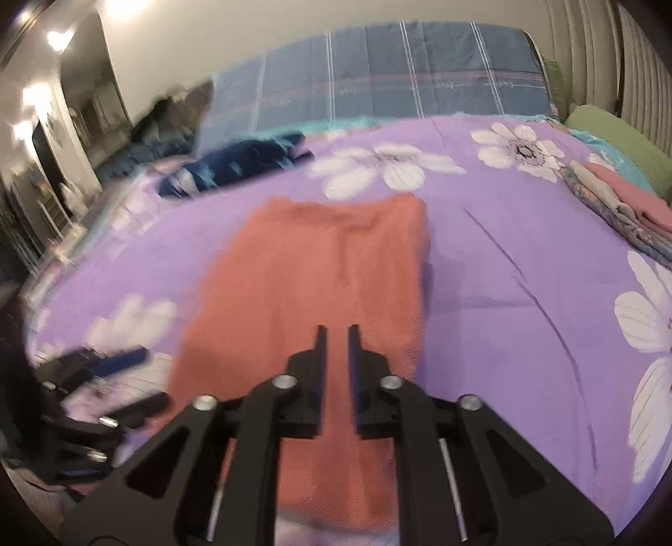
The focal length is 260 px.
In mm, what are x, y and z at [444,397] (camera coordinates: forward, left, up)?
(126, -62, -76)

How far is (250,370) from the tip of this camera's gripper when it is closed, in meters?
0.065

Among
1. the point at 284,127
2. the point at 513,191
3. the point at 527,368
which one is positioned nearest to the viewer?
the point at 527,368

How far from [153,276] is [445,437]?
0.385m

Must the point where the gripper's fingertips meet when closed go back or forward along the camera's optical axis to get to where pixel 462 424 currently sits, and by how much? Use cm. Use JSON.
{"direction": "back", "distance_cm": 7.0}

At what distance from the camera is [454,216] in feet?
0.758

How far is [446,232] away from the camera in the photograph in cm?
21.8

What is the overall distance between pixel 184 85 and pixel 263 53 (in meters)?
0.617

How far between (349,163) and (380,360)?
33.9cm

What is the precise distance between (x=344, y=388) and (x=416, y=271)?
9.2 centimetres

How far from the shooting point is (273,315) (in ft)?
0.582

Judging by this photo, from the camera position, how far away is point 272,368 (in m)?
0.147

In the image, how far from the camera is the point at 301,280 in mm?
197

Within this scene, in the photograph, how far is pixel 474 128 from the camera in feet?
1.564

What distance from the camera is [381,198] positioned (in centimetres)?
27.8

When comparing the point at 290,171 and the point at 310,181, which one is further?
the point at 290,171

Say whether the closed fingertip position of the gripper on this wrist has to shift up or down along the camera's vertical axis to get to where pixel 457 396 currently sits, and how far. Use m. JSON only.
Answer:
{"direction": "down", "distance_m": 0.039}

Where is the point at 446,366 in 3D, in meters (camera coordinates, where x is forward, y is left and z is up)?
(0.139, -0.066, -0.061)

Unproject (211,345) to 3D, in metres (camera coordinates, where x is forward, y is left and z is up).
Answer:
(0.162, 0.089, -0.056)

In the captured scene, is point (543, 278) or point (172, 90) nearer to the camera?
point (543, 278)

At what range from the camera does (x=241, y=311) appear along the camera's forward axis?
0.184 metres

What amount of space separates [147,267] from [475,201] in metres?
0.460

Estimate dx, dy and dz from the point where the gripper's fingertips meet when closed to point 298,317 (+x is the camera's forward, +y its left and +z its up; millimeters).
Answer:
(43, 27, 2)

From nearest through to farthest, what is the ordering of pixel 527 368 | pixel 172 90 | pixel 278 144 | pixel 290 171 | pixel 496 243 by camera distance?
pixel 527 368
pixel 496 243
pixel 290 171
pixel 278 144
pixel 172 90

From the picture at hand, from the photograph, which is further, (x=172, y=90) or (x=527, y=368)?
(x=172, y=90)

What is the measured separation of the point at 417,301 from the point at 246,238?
182 mm

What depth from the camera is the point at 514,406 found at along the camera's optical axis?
0.106 metres
